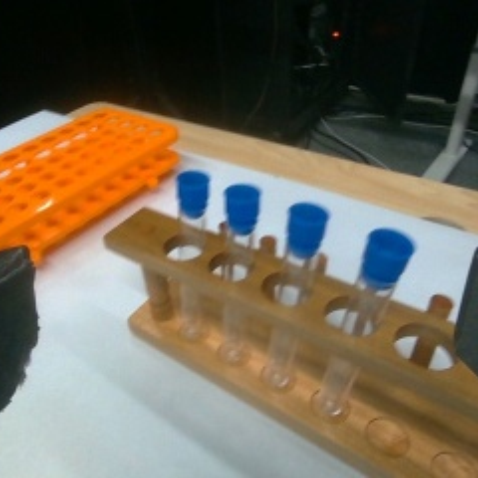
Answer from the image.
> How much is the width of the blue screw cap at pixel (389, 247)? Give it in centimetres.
1.3 centimetres
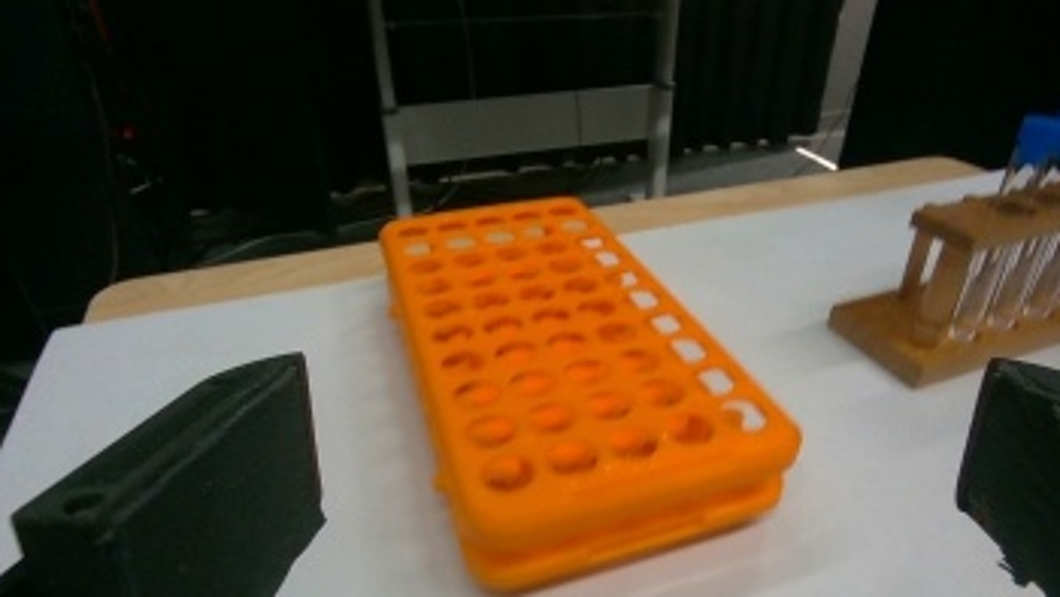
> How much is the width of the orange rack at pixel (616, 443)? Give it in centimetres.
12.3 centimetres
